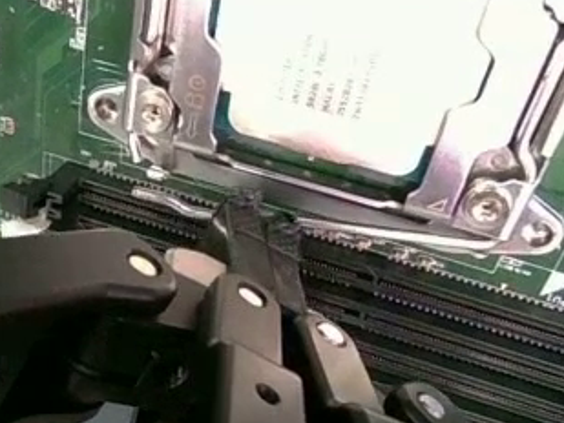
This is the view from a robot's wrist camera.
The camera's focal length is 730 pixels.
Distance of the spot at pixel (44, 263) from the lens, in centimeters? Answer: Depth: 9.6cm.
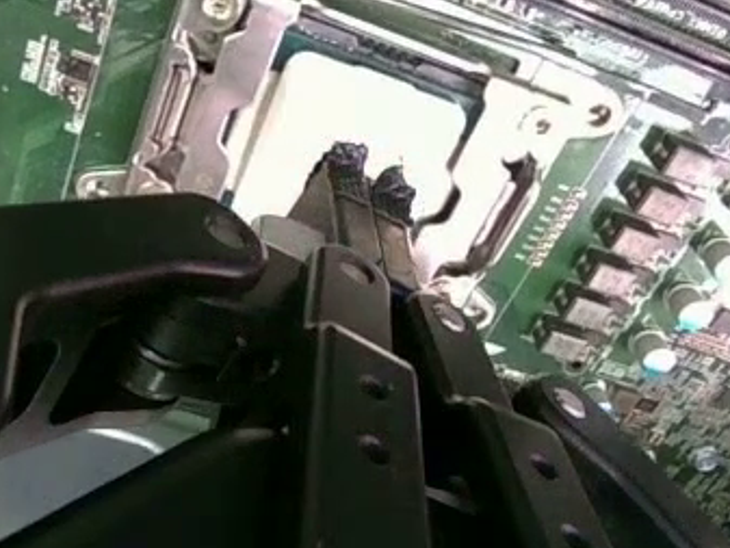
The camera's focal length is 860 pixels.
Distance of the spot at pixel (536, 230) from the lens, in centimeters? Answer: Depth: 20.1cm.
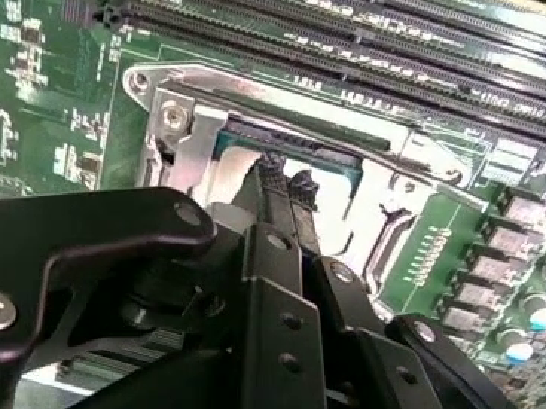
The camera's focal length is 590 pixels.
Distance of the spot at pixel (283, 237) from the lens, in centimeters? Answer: Depth: 12.7cm.
